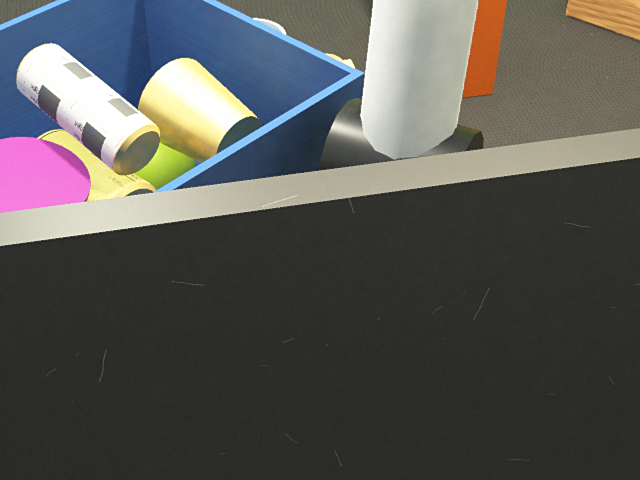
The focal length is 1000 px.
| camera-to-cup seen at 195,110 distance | 0.883 m |
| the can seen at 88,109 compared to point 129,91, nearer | the can seen at 88,109 |
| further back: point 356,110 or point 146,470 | point 356,110 |
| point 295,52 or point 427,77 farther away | point 295,52 |
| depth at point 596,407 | 0.550 m |
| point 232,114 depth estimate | 0.879 m |
